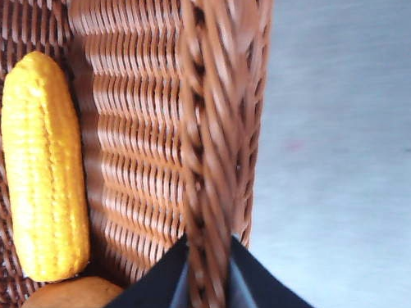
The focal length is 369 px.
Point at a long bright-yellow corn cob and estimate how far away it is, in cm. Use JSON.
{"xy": [44, 165], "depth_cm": 21.1}
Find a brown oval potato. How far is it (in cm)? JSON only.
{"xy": [73, 294], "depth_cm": 21.5}
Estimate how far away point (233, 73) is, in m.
0.100
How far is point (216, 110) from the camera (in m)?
0.102
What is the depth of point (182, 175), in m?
0.182
